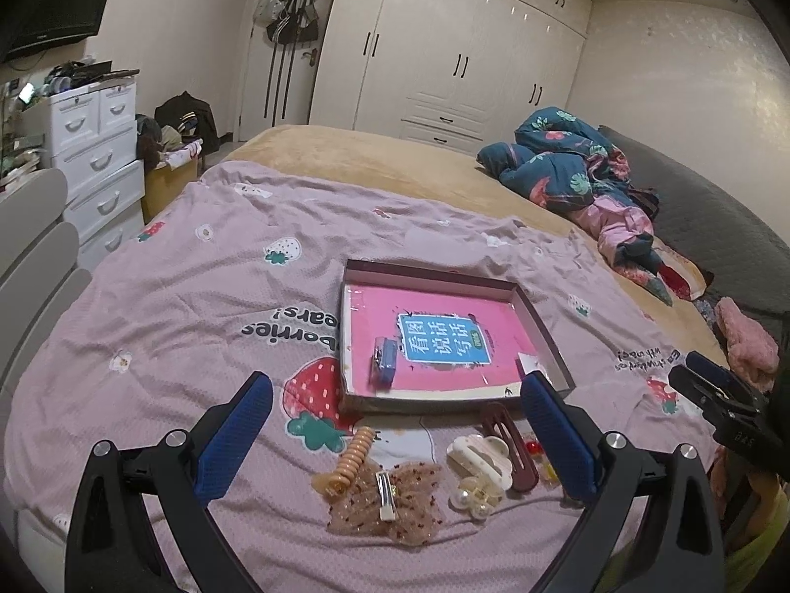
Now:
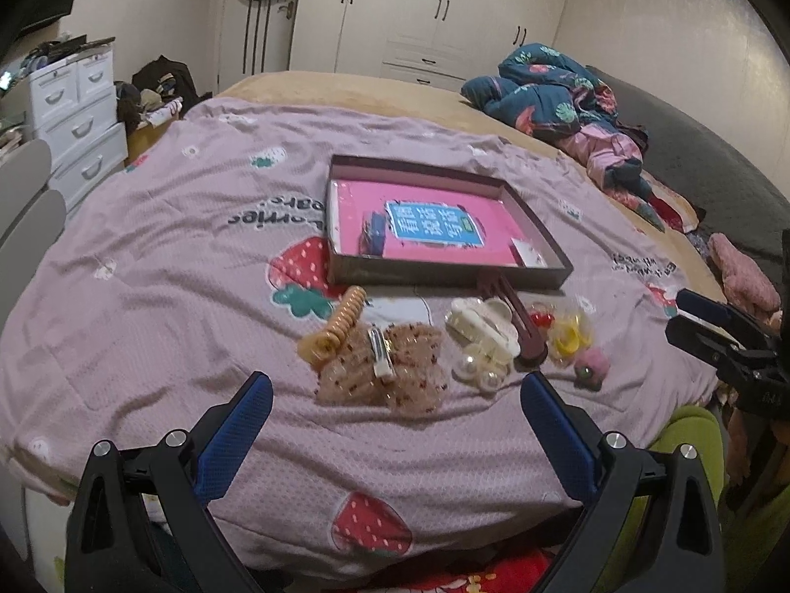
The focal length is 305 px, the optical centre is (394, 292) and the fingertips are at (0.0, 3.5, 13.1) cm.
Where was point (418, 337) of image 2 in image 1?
[420, 479]
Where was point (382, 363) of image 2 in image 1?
[387, 508]
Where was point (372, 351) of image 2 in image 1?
[378, 495]
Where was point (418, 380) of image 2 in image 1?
[417, 520]
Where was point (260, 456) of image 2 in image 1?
[280, 571]
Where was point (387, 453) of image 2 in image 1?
[386, 573]
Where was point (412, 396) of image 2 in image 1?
[410, 531]
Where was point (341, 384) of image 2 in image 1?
[350, 521]
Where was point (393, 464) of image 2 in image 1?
[391, 582]
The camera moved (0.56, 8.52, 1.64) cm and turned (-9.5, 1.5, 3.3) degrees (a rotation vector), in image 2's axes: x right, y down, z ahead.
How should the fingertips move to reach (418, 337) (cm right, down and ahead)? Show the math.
Same point in image 1: (420, 479)
Lens distortion: too large to triangulate
Depth ≈ 23.2 cm
Right of the camera = (x − centre x) × depth ÷ focal length = (418 − 394) × 23.2 ÷ 305 = 1.8 cm
Down from the camera = (y − centre y) × depth ÷ focal length = (337 − 292) × 23.2 ÷ 305 = 3.4 cm
From the fingertips = (right, down, depth) − fingertips = (1.8, 3.4, 23.2) − (0.0, 3.5, 13.1) = (1.8, -0.1, 10.1) cm
Between the fingers? no
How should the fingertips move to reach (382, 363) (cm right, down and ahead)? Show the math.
Same point in image 1: (387, 508)
Lens distortion: too large to triangulate
Depth ≈ 20.1 cm
Right of the camera = (x − centre x) × depth ÷ focal length = (382 − 394) × 20.1 ÷ 305 = -0.8 cm
Down from the camera = (y − centre y) × depth ÷ focal length = (363 − 292) × 20.1 ÷ 305 = 4.7 cm
From the fingertips = (right, down, depth) − fingertips = (-0.8, 4.7, 20.1) − (0.0, 3.5, 13.1) = (-0.8, 1.2, 7.0) cm
Between the fingers? no
